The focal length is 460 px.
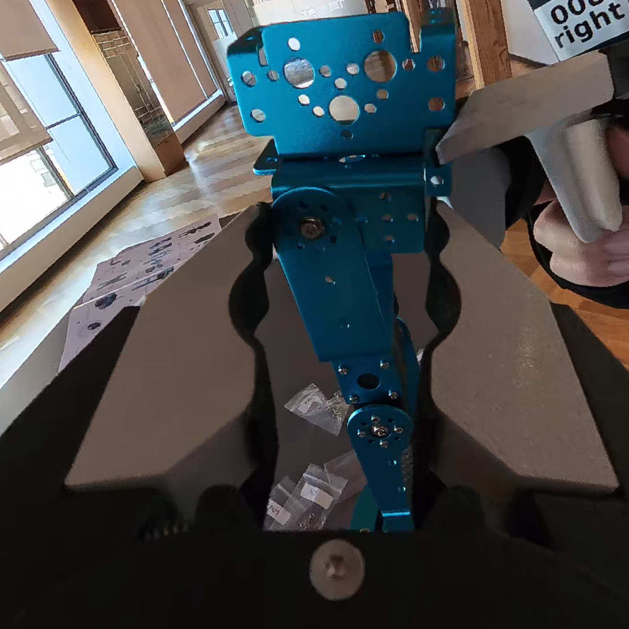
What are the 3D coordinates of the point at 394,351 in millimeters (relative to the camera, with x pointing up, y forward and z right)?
(-11, 166, 29)

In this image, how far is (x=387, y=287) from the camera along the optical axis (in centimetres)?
15.8

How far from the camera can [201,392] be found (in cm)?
7.9

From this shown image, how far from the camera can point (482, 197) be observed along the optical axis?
0.166 m

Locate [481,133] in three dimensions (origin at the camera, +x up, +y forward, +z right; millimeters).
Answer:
(48, 113, 44)

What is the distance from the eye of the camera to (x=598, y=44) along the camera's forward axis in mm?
196

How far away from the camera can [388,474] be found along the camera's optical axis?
0.203 meters

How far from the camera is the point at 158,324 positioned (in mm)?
92

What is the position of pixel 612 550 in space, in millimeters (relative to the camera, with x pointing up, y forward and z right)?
(-27, 57, 36)

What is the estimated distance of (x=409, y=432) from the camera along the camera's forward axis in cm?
18.6

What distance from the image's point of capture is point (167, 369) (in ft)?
0.275

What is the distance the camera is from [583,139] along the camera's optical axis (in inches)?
5.14

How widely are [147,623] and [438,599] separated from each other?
29mm
